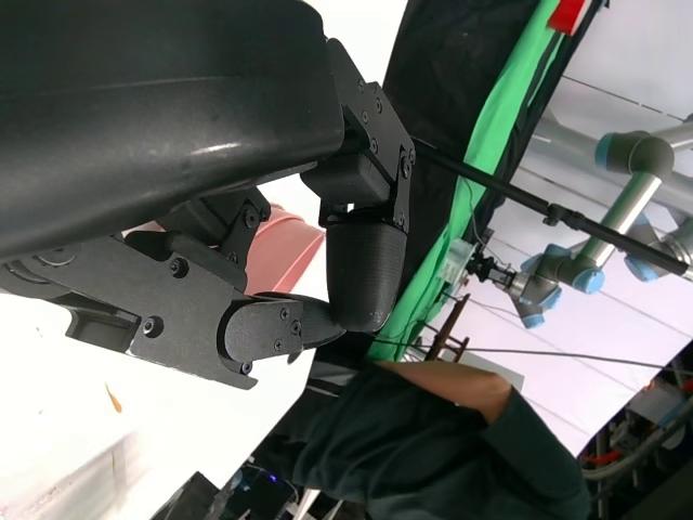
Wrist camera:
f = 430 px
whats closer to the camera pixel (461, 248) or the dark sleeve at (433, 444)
The dark sleeve at (433, 444)
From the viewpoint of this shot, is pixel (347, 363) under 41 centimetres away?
No
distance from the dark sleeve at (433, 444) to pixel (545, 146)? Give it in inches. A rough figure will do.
44 inches
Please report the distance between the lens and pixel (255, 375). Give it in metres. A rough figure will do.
0.60 metres
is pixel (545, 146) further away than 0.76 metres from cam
Yes
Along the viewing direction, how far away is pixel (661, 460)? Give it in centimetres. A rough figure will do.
333 centimetres
